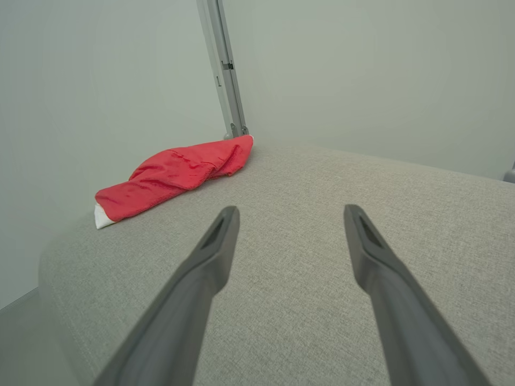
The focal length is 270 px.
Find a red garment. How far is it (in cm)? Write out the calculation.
Position in the image: (175, 174)
Opposite edges: (98, 204), (253, 139)
Size in the image = √((253 − 98)² + (204 − 139)²) = 168 px
True size ≈ 29.4 cm
Depth = focal length × true size / size in the image = 270 × 29.4 / 168 = 47.2 cm
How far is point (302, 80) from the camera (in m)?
0.894
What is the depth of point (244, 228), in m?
0.340
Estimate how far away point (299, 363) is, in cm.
20.0
